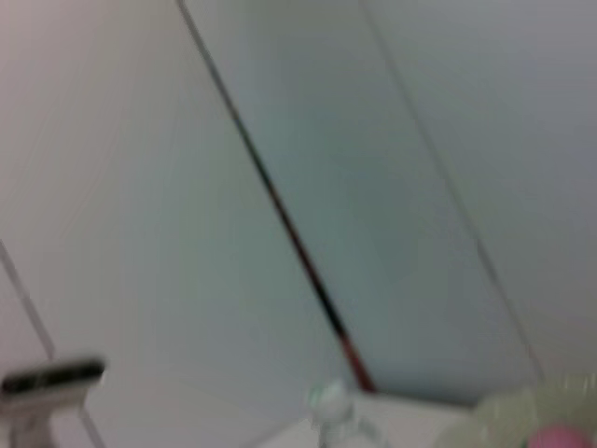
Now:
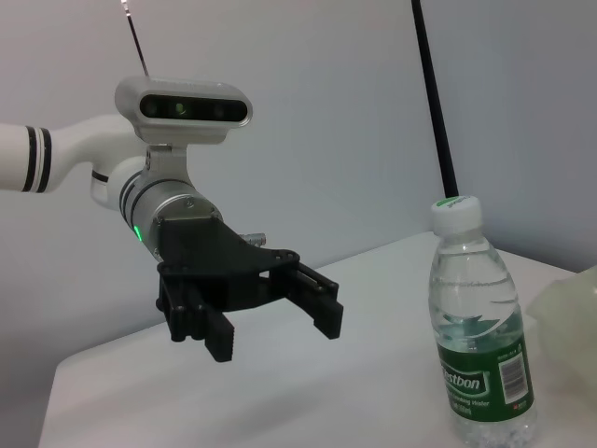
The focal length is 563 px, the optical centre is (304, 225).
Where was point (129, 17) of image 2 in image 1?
out of view
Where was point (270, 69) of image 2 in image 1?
[148, 297]
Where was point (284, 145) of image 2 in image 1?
[174, 365]
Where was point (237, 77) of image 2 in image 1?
[117, 312]
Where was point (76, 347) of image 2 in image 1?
out of view
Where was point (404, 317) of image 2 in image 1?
out of view
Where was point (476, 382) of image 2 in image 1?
out of view
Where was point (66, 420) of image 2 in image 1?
out of view
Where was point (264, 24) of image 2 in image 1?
[137, 258]
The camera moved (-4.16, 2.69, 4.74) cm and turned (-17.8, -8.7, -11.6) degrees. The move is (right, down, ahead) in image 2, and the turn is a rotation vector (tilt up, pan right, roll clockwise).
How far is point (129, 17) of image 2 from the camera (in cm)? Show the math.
Same point in image 1: out of view, so can't triangulate
Depth ~ 71.6 cm
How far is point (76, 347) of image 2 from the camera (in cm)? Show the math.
Same point in image 1: out of view, so can't triangulate
Depth ~ 78.3 cm
